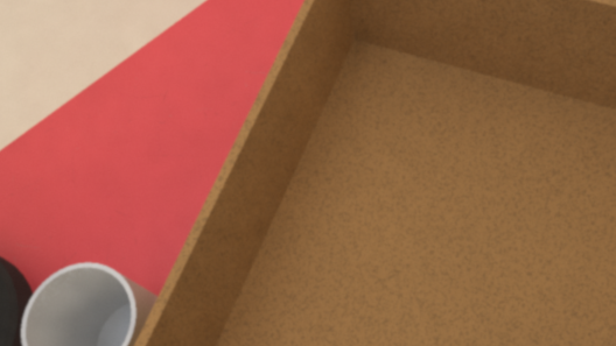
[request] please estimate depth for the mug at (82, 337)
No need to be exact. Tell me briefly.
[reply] The camera sees the mug at (82, 337) at a depth of 18 inches.
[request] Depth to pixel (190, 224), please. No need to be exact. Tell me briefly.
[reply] The distance from the camera to pixel (190, 224) is 21 inches.
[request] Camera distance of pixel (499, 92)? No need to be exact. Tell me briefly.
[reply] Relative to the camera, pixel (499, 92) sits at a depth of 21 inches.
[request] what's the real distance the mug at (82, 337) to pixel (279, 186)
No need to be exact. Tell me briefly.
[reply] distance from the mug at (82, 337) to pixel (279, 186) is roughly 7 inches
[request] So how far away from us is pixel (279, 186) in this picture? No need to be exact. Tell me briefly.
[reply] From the lens, pixel (279, 186) is about 20 inches away.
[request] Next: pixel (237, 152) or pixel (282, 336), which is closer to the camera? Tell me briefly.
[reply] Weighing pixel (237, 152) against pixel (282, 336) for camera distance, the nearer is pixel (237, 152).
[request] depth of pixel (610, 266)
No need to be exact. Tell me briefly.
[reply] Pixel (610, 266) is at a depth of 18 inches.
